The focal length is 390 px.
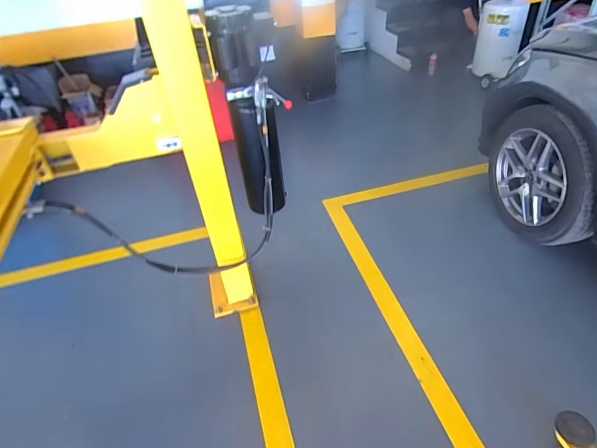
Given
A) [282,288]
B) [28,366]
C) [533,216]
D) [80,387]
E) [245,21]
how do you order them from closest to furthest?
[245,21], [28,366], [80,387], [533,216], [282,288]

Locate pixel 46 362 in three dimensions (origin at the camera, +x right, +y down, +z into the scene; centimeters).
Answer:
(-102.7, 56.4, 158.5)

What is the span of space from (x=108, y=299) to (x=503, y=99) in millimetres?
2299

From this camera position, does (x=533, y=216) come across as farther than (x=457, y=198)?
No

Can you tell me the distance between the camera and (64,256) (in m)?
1.72

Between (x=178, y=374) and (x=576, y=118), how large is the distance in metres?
2.21

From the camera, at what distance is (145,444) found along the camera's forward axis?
5.832 feet

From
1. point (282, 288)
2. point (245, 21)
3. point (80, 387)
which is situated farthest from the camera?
point (282, 288)

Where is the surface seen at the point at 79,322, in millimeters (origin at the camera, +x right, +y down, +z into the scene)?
(-973, 438, 1725)

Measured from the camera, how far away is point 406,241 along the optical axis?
2524 millimetres

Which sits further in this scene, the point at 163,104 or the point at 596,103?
the point at 596,103

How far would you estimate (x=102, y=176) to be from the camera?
1816mm

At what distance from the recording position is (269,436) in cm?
144.8

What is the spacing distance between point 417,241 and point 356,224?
1.349 feet

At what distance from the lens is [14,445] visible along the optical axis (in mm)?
1392

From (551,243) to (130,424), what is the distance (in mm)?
2223

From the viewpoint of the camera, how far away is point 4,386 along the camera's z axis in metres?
1.41

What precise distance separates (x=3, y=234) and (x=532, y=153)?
2.23 m

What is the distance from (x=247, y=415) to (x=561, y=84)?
259.7 cm

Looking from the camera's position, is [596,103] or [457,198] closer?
[596,103]

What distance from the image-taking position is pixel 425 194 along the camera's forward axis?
250.7cm

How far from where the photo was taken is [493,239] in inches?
90.99

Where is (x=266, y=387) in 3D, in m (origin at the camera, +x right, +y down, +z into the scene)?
(-0.133, 0.688, 1.622)
